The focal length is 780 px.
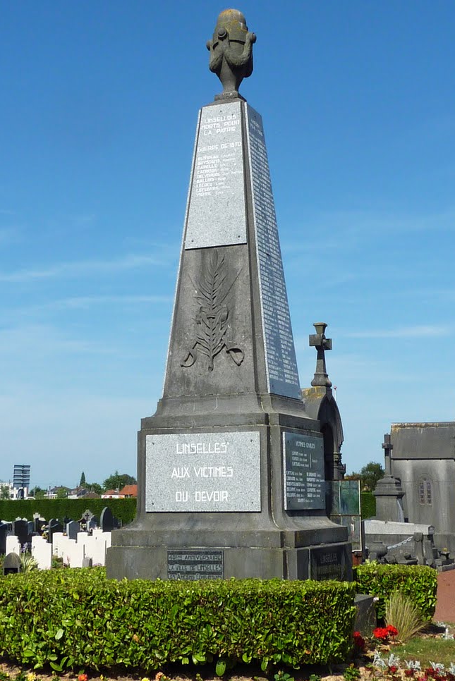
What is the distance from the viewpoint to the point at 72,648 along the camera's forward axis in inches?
299

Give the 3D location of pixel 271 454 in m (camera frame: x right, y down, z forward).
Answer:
(0.51, 1.33, 9.12)

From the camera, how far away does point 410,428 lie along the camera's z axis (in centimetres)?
3607

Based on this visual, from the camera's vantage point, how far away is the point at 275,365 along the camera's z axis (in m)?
9.91

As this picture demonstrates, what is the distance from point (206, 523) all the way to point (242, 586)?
1683 mm

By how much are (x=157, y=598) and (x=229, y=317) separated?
12.3 ft

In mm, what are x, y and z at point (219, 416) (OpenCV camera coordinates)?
(-101, 917, 9393)

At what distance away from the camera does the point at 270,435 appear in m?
9.14

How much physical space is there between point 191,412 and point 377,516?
21844mm

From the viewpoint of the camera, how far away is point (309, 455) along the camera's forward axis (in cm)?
996

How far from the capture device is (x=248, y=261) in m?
10.0

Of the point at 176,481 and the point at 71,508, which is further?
the point at 71,508

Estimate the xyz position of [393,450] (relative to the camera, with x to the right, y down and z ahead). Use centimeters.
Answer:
(767, 509, 3613)

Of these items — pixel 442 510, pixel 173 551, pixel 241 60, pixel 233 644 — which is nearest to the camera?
pixel 233 644

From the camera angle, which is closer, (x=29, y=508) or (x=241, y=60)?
(x=241, y=60)

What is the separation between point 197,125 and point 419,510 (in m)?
27.3

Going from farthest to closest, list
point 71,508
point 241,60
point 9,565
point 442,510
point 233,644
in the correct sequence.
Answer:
1. point 71,508
2. point 442,510
3. point 9,565
4. point 241,60
5. point 233,644

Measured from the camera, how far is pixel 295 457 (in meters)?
9.48

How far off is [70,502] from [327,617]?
43719mm

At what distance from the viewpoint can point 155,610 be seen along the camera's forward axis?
7.45m

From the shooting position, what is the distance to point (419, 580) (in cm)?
1036

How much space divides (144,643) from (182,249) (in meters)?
5.14

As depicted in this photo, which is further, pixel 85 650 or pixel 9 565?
pixel 9 565
